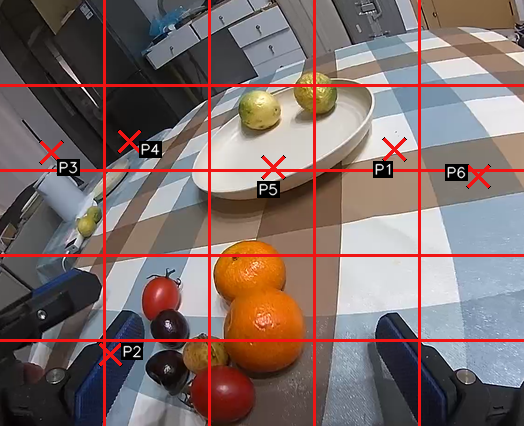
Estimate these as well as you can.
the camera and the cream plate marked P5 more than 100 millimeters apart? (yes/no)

Yes

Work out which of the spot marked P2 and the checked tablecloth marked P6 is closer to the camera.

The spot marked P2

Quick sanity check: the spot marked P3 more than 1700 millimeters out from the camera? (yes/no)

Yes

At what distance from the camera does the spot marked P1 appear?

211 millimeters

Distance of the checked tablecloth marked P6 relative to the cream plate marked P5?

180 millimeters

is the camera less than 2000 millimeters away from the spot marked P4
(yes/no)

No

